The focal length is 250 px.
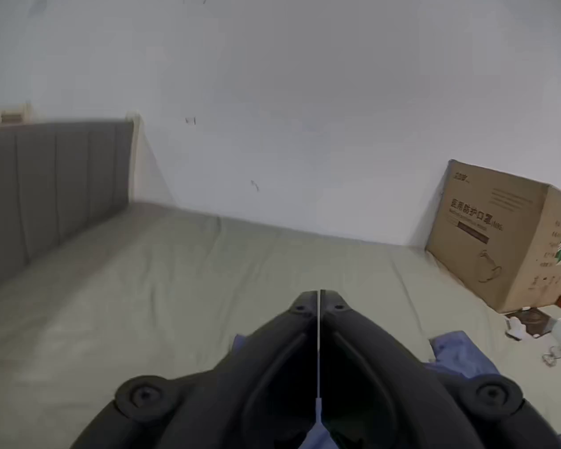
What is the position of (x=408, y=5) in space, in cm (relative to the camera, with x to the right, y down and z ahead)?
(58.7, -104.4, 77.7)

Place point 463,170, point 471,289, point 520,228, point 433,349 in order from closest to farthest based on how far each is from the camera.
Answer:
1. point 433,349
2. point 520,228
3. point 471,289
4. point 463,170

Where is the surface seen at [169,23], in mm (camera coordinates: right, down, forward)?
(-543, -864, 824)

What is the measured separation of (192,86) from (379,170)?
926 millimetres

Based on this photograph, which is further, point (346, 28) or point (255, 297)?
point (346, 28)

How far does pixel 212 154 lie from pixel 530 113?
1.903 metres

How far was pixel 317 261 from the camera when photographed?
887 mm

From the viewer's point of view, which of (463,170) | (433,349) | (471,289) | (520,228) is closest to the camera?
(433,349)

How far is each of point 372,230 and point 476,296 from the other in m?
0.580

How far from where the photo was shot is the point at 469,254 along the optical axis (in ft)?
2.842

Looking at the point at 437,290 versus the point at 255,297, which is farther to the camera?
the point at 437,290

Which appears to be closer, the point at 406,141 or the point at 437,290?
the point at 437,290

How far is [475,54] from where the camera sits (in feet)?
2.754

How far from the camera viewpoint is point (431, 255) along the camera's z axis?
1.113 meters

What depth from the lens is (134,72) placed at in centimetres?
89.8

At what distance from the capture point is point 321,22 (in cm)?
83.8

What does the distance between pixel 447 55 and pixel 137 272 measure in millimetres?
1561

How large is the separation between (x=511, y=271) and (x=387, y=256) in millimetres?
528

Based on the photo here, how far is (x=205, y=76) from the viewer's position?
92.3 cm

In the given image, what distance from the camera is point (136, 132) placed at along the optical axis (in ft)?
3.216

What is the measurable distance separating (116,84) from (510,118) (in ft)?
7.034

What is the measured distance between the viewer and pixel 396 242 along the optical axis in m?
1.206

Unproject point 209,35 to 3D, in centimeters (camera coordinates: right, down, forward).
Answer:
(-33.7, -79.0, 85.6)
